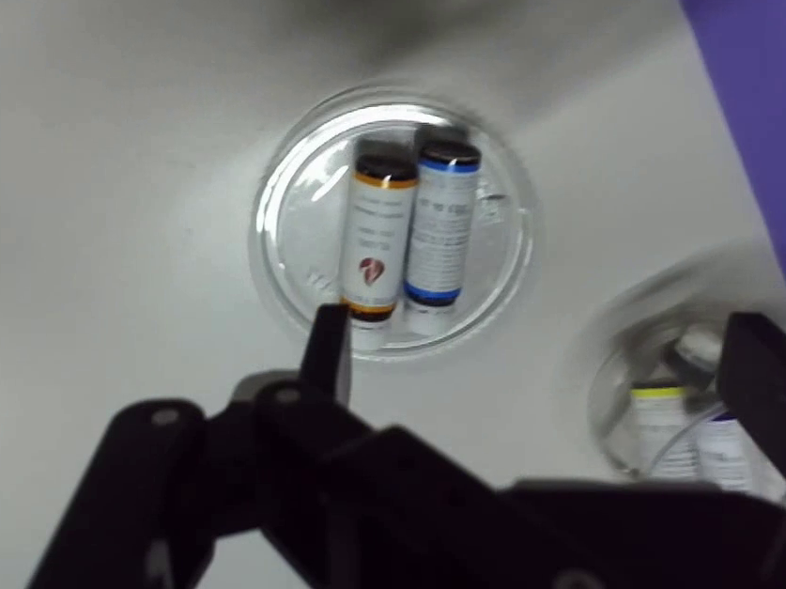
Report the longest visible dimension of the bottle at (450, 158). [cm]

roughly 8.5 cm

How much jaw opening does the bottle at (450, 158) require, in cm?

roughly 2.3 cm

